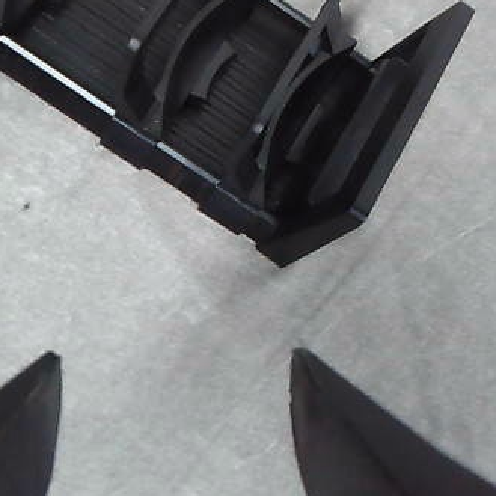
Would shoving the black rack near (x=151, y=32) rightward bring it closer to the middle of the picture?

Yes.

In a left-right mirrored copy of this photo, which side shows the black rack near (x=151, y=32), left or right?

Right.

